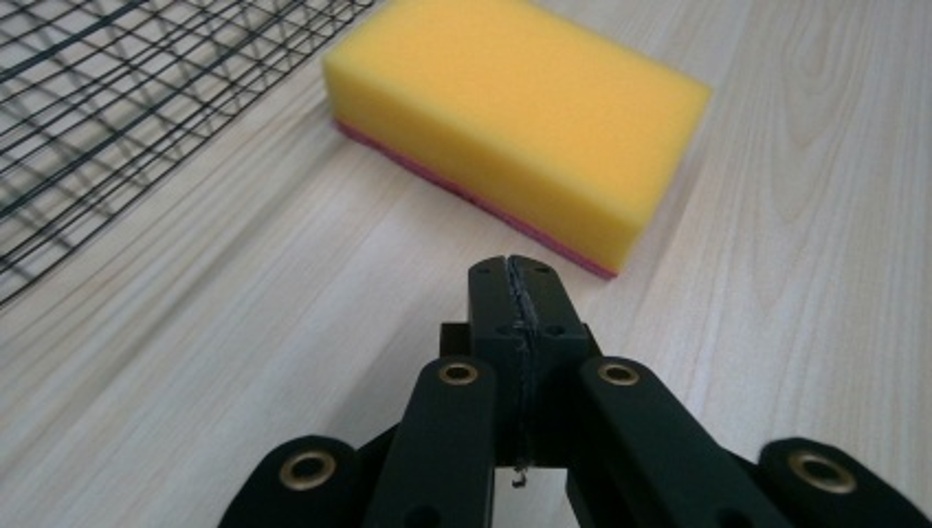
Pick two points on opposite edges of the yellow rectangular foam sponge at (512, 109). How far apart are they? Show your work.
Physical size: about 10.9 cm
Edge pixels: (355, 31), (664, 186)
Size in pixels = sqrt((664 - 355)^2 + (186 - 31)^2) = 346 px
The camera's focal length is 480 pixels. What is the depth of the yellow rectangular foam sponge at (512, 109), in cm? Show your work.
Distance = focal length * physical size / size in pixels = 480 * 10.9 / 346 = 15.1 cm
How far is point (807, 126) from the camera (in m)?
0.20
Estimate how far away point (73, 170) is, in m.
0.15
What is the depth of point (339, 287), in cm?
14.1
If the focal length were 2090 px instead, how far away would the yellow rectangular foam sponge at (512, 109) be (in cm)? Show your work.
Distance = focal length * physical size / size in pixels = 2090 * 10.9 / 346 = 65.8 cm
